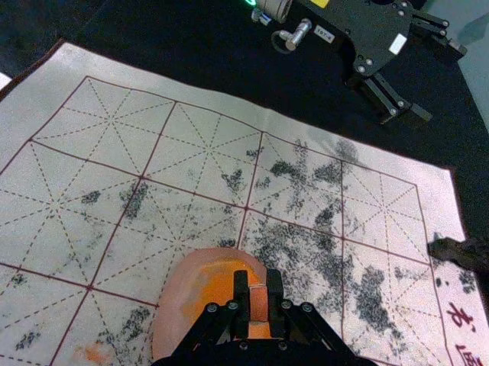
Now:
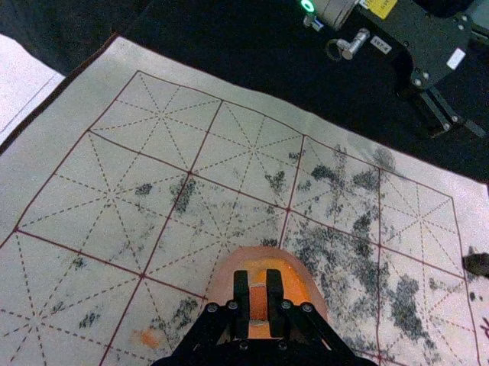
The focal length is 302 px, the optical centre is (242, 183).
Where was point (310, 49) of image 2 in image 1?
[268, 46]
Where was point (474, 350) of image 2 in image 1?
[441, 336]
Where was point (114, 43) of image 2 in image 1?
[60, 50]
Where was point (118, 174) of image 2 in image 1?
[63, 184]
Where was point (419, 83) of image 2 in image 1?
[362, 70]
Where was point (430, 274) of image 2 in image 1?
[395, 263]
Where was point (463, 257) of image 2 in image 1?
[428, 243]
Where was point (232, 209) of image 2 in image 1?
[187, 211]
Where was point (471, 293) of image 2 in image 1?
[437, 279]
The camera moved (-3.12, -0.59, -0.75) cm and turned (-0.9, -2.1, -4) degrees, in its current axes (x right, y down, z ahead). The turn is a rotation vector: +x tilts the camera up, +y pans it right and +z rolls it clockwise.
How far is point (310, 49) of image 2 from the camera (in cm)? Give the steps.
Same point in image 1: (268, 46)
Lens distortion: small
Without the rotation = (268, 46) rotated by (0.9, 2.1, 4) degrees = (289, 42)
Parallax in x = 289 - 310 = -21 px
Pixels from centre = 289 - 242 = 47 px
Depth = (focal length · move right - pixels from centre · move ahead) / parallax = (302 · (-3.12) - 47 · (-0.75)) / (-21) = (-942.24 - (-35.25)) / (-21) = -906.99 / (-21) = 43.2 cm
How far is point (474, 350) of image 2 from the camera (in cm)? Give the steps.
Same point in image 1: (441, 336)
Lens distortion: small
Without the rotation = (441, 336) rotated by (0.9, 2.1, 4) degrees = (444, 348)
Parallax in x = 444 - 474 = -30 px
Pixels from centre = 444 - 242 = 202 px
Depth = (focal length · move right - pixels from centre · move ahead) / parallax = (302 · (-3.12) - 202 · (-0.75)) / (-30) = (-942.24 - (-151.5)) / (-30) = -790.74 / (-30) = 26.4 cm
